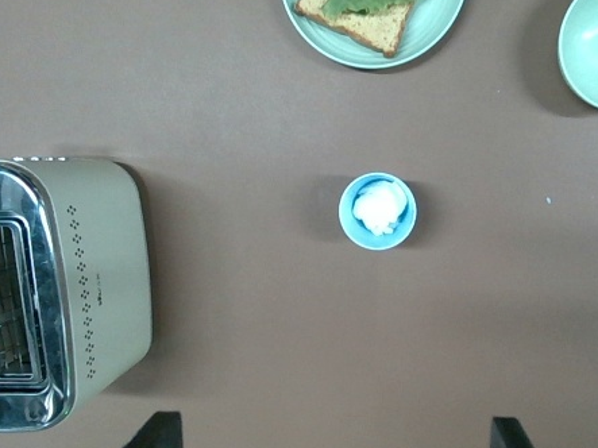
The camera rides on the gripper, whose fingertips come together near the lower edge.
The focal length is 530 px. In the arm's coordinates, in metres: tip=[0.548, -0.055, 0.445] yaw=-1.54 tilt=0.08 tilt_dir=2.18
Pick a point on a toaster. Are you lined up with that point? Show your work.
Toaster: pixel (46, 235)
Where the gripper would land: (385, 251)
Offset right in the image: about -0.292 m
Offset up in the image: about 0.039 m
Image right, in the arm's axes = (cos(yaw), sin(yaw)) = (cos(-1.54), sin(-1.54)) = (0.031, -1.000)
Image up, in the arm's axes = (-sin(yaw), cos(yaw)) = (1.000, 0.031)
Move = offset right * image right + offset up * image up = -0.292 * (0.031, -1.000) + 0.039 * (1.000, 0.031) = (0.030, 0.293) m
New position = tip + move = (0.548, -0.055) + (0.030, 0.293) = (0.578, 0.238) m
Length of the move = sqrt(0.030^2 + 0.293^2) = 0.295 m
Lined up (within 0.02 m)? 0.295 >= 0.02, so no
